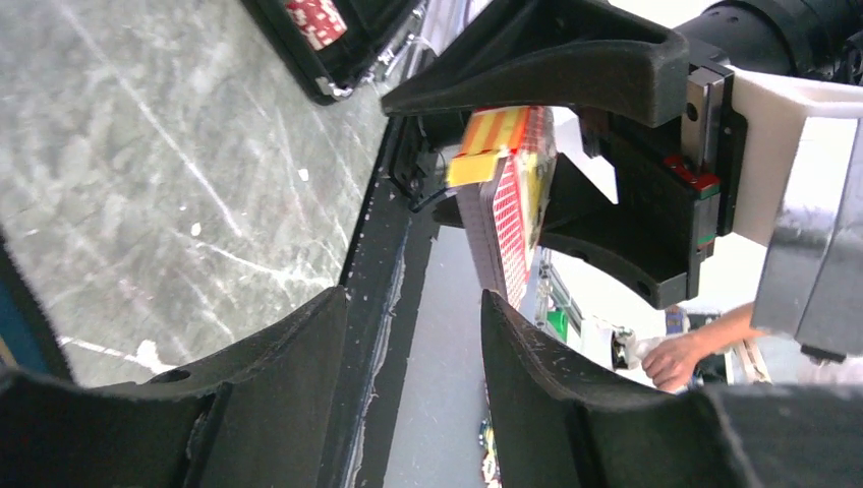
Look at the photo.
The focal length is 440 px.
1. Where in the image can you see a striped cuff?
I don't see a striped cuff.
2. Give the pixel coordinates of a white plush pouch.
I can't find the white plush pouch in this picture.
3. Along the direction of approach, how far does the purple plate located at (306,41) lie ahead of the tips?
I can't see the purple plate here.
